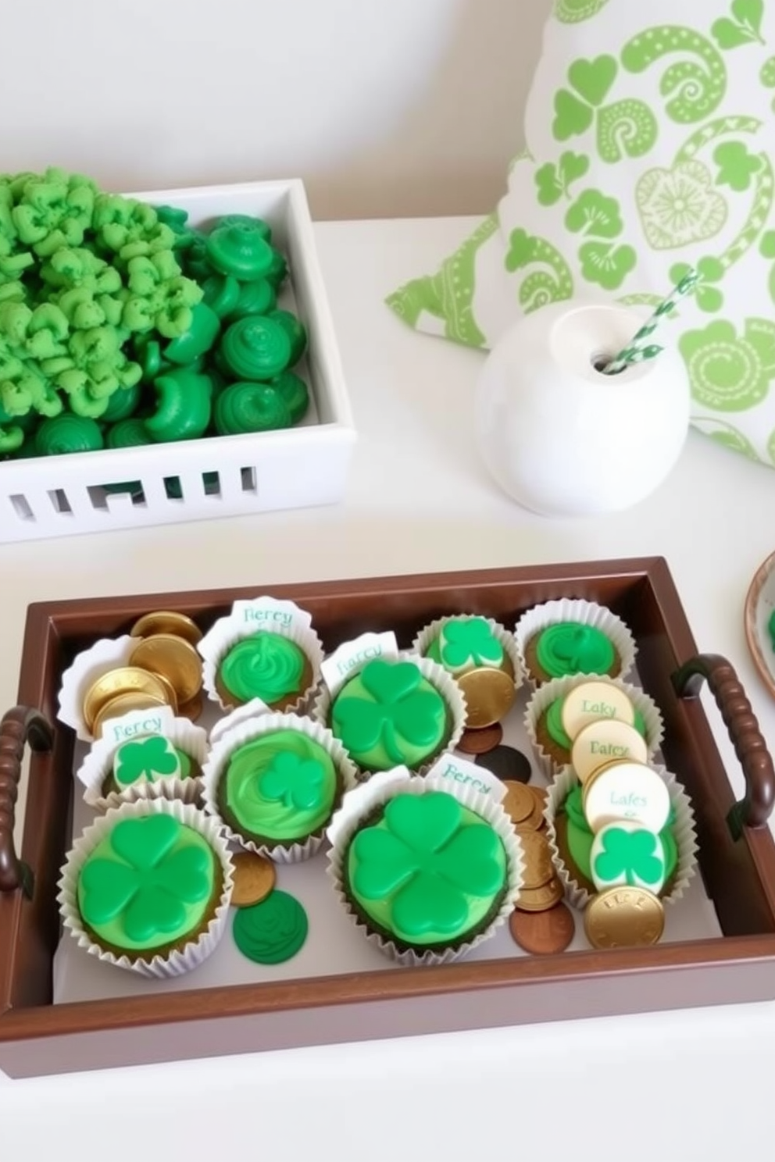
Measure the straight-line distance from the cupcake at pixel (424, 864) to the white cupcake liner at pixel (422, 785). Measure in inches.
Roughly 1.4 inches
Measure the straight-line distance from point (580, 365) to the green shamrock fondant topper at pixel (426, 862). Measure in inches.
Roughly 8.5 inches
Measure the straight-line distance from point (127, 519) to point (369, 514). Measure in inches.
Roughly 4.3 inches
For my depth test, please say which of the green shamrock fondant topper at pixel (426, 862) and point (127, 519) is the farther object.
Point (127, 519)
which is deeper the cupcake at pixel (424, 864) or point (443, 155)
Point (443, 155)
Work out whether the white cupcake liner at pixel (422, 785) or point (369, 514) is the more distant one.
Point (369, 514)
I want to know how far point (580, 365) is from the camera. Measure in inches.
Roughly 26.6 inches
